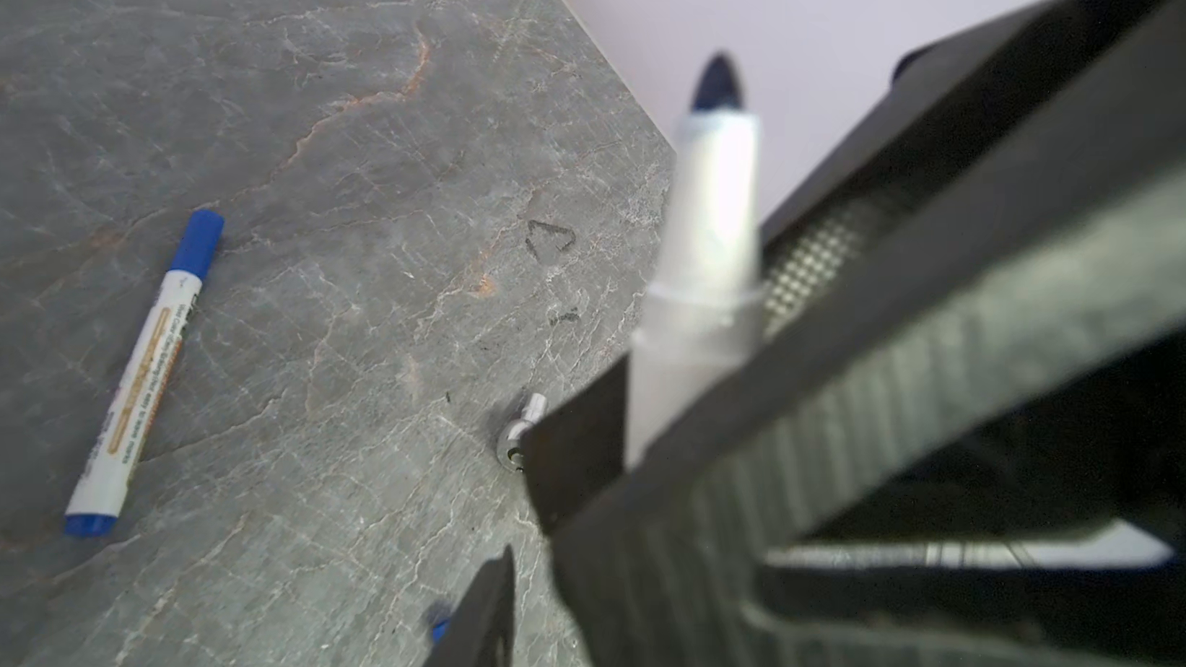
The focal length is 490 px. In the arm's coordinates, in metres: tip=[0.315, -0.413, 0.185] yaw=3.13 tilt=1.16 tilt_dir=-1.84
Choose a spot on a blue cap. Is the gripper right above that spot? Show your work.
Blue cap: pixel (204, 224)
Spot straight below the gripper: (387, 646)
Offset right in the picture ≈ -0.125 m
Offset up in the picture ≈ 0.157 m
Picture right, in the arm's axes = (cos(yaw), sin(yaw)) = (cos(3.13), sin(3.13)) = (-1.000, 0.012)
Picture up, in the arm's axes = (-sin(yaw), cos(yaw)) = (-0.012, -1.000)
Move = offset right × picture right + offset up × picture up = -0.125 × (-1.000, 0.012) + 0.157 × (-0.012, -1.000) = (0.123, -0.159) m
New position = tip + move = (0.315, -0.413) + (0.123, -0.159) = (0.438, -0.572) m
Distance to move = √(0.123² + (-0.159)²) = 0.201 m
Lined up (within 0.02 m)? 0.201 ≥ 0.02, so no
